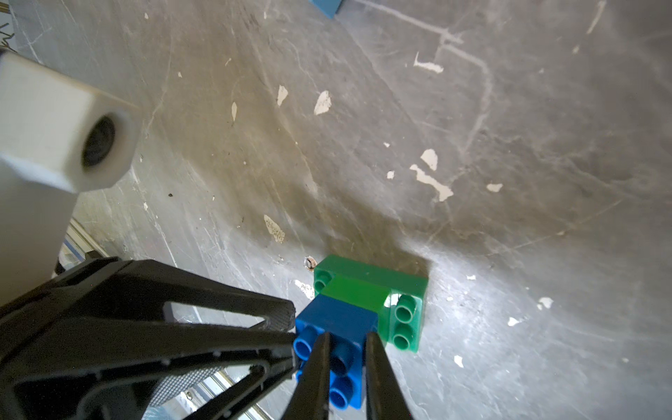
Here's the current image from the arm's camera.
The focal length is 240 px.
the spot at 336,248 depth (from camera):
0.136 m
sensor-to-blue brick near 338,319 distance:
0.096 m
estimated depth of the spot at 213,169:
0.162 m
camera depth of the spot at 270,133:
0.134 m
the spot at 558,145 / the blue brick near 338,319 distance:
0.101 m
the spot at 558,145 z distance from camera:
0.084 m
camera range to the spot at 404,27:
0.094 m
